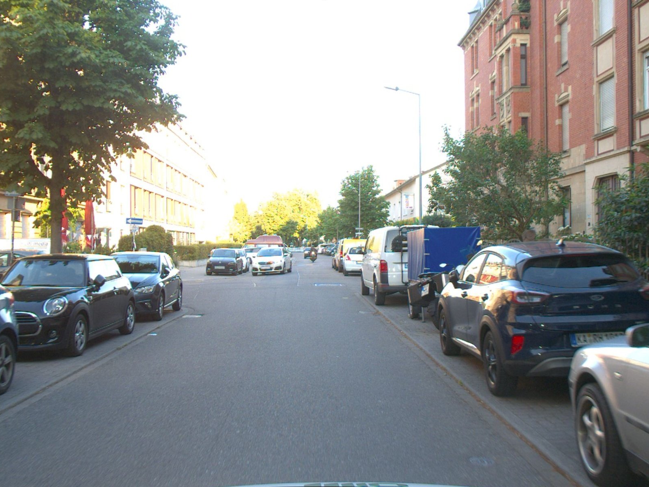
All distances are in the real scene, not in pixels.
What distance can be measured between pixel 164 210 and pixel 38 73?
195 ft

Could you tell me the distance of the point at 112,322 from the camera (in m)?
10.7

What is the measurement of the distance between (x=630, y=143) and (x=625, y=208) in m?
13.5

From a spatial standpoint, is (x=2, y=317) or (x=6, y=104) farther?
(x=6, y=104)

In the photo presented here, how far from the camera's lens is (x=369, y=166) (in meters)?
69.2

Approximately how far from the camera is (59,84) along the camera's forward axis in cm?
1245

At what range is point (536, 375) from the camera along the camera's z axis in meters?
6.31

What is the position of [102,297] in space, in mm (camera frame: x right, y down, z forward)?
(-3548, 820, 10441)

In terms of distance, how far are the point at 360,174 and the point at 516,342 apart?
63.2 metres

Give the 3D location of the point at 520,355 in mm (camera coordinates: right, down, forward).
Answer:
(1895, 1031, 6349)

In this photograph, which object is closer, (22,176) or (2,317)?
(2,317)

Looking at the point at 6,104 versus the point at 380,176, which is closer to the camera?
the point at 6,104

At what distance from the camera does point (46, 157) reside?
15075 millimetres

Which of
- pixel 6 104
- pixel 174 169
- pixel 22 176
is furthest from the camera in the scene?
pixel 174 169

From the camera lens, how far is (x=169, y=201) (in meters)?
73.8

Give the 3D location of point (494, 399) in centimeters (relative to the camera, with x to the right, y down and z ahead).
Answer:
(170, 149, 657)

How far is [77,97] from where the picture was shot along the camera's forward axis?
505 inches

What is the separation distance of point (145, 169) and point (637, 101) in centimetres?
4992

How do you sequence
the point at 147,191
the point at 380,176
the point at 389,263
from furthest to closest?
the point at 380,176, the point at 147,191, the point at 389,263

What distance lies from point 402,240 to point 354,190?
51.4 m

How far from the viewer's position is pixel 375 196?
2697 inches

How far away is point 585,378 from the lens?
4.66 m

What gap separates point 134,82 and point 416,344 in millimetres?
8391
